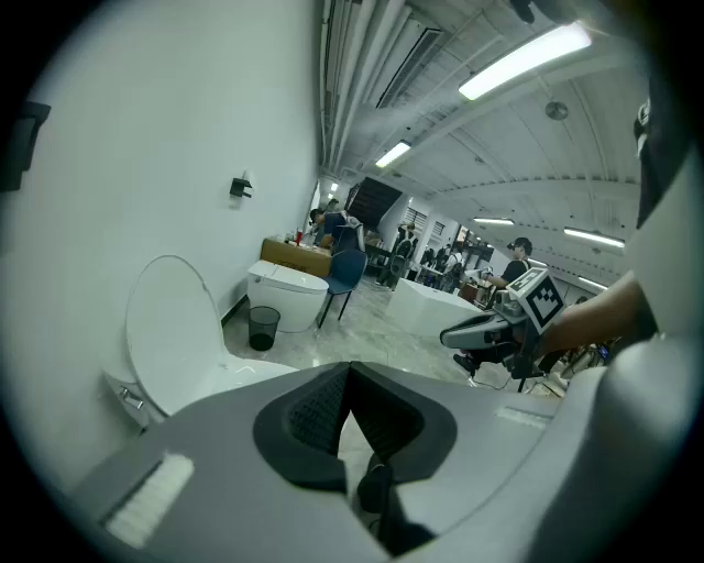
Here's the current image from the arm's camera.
Prompt: Any idea how far the spot at pixel x=435, y=196 is from the spot at pixel x=389, y=143, in feet? Return JSON.
Response: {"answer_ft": 7.5}

Prompt: Less than 4 ft from the camera: is that where the spot at pixel x=389, y=143 is? Return JSON.
Response: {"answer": false}

Prompt: Tell me: the spot at pixel x=264, y=321 or the spot at pixel x=400, y=249, which is nearer the camera? Return JSON.
Response: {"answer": "spot at pixel x=264, y=321"}

Prompt: How far away from the viewer does the spot at pixel x=253, y=263 sit, in feet? Return JSON.
Response: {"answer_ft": 5.2}

Prompt: Find the distance between the spot at pixel x=234, y=235 and the spot at pixel x=264, y=321. Measure in feet. Return JSON.
Response: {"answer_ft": 2.3}

Prompt: Looking at this photo, what's the depth of the spot at pixel x=435, y=196, in feet? Return JSON.
Response: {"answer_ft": 13.3}

